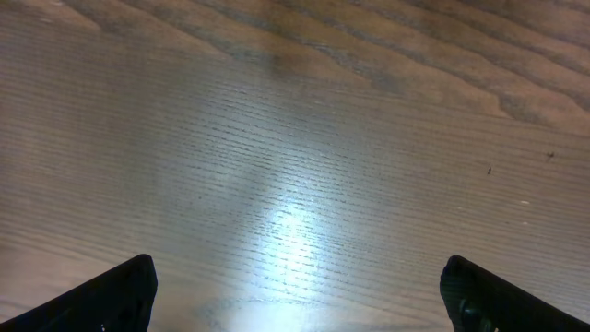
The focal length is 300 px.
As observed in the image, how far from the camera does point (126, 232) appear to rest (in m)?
0.231

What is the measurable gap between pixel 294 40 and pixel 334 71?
0.029 meters

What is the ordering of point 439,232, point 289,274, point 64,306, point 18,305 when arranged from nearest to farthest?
point 64,306 → point 439,232 → point 289,274 → point 18,305

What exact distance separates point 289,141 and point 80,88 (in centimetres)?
13.7

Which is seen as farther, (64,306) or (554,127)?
(554,127)

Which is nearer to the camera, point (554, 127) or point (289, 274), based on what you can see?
point (554, 127)

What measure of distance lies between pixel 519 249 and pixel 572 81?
0.403ft

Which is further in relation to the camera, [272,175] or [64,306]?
[272,175]

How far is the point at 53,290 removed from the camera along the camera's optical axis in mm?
259

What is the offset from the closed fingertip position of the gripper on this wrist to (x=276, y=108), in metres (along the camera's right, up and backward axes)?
(-0.012, 0.070, -0.093)

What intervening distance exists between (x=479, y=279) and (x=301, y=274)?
17.9 centimetres

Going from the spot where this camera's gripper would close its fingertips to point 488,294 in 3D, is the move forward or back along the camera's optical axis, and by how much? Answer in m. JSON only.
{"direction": "back", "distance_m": 0.022}

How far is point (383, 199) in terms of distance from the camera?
0.693 ft

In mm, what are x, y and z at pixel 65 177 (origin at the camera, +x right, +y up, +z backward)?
(-167, -8, -214)

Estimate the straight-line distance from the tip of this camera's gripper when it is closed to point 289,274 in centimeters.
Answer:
15.6

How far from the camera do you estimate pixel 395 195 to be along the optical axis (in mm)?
209

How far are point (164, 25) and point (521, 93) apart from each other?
0.215 m

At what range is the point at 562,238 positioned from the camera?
218 millimetres

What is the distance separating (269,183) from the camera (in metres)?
0.210

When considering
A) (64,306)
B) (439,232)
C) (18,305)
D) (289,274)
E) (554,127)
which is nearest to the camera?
(64,306)

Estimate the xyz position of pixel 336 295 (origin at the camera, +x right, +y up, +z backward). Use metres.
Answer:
(0.033, -0.107, -0.248)

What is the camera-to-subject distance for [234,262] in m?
0.239

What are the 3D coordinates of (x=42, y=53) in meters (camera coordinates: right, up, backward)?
(-0.155, 0.069, -0.180)

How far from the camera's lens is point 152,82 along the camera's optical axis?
0.185 metres

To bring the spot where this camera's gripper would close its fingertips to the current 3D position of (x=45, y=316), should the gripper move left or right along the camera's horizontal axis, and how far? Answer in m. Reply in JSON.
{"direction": "left", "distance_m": 0.050}

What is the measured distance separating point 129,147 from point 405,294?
0.239 meters

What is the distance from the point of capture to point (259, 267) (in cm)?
24.0
